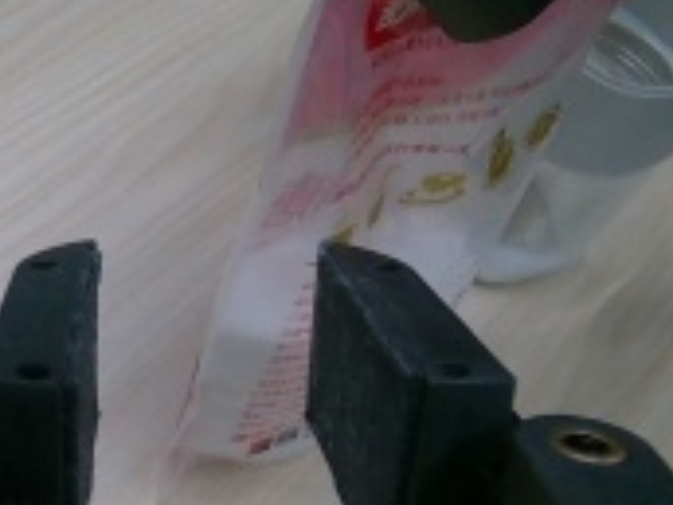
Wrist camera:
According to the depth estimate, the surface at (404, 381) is 0.084 m from the camera.
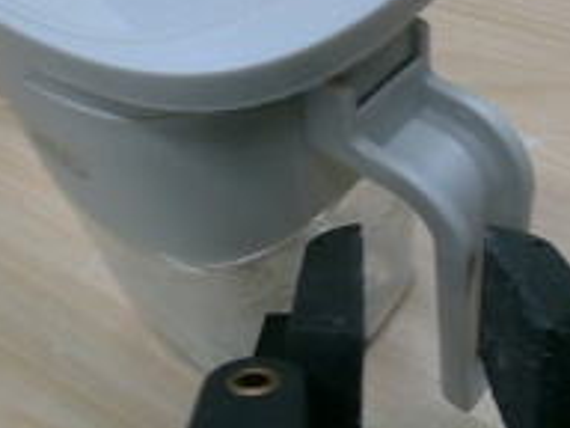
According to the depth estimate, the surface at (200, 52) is 0.089 m from the camera.
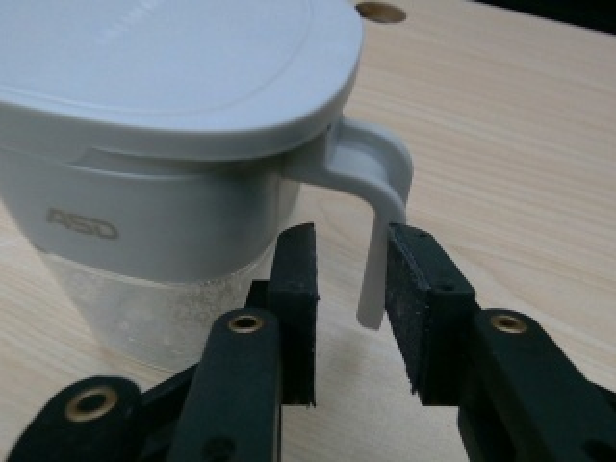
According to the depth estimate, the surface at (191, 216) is 0.093 m from the camera.
